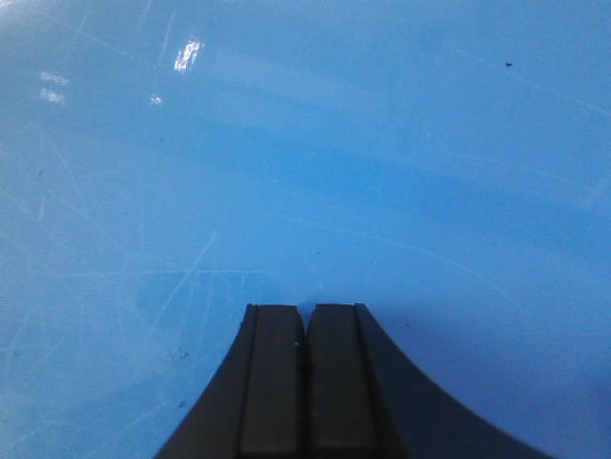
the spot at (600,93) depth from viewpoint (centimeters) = 13.4
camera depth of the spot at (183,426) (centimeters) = 7.4
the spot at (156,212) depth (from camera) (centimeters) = 13.2
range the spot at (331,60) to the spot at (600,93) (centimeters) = 7.6
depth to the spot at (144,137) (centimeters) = 13.1
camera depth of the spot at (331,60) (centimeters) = 13.2
